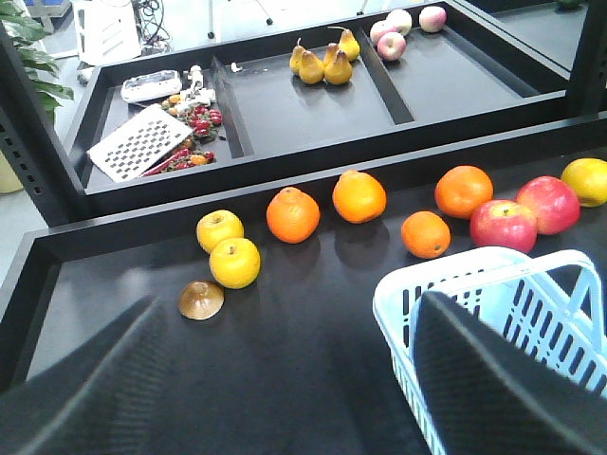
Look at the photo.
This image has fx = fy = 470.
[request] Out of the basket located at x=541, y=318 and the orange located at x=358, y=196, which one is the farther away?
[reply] The orange
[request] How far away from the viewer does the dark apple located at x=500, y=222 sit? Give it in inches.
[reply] Approximately 27.2 inches
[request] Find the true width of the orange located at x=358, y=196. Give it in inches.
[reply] Approximately 3.6 inches
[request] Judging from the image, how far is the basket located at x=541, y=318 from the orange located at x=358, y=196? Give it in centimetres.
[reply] Approximately 33.9 centimetres
